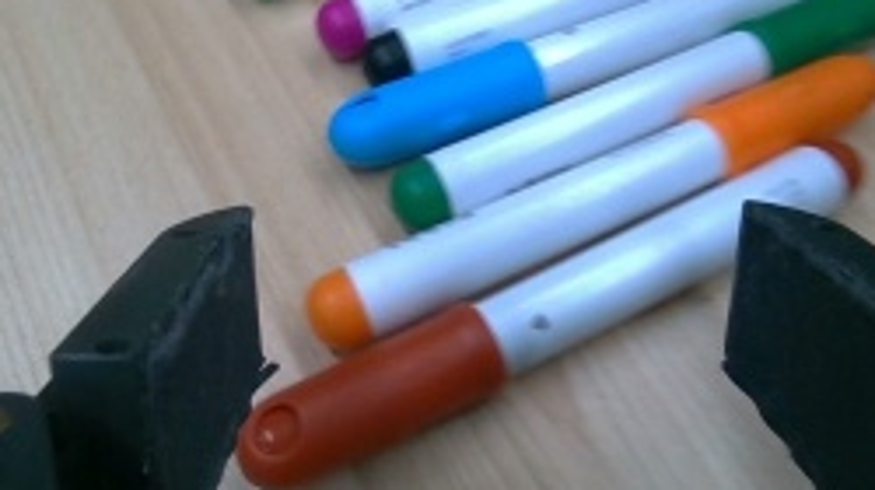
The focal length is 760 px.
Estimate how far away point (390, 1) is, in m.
0.177
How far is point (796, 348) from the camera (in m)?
0.085
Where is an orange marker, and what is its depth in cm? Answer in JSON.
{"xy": [453, 260], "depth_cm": 14.3}
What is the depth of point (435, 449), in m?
0.137
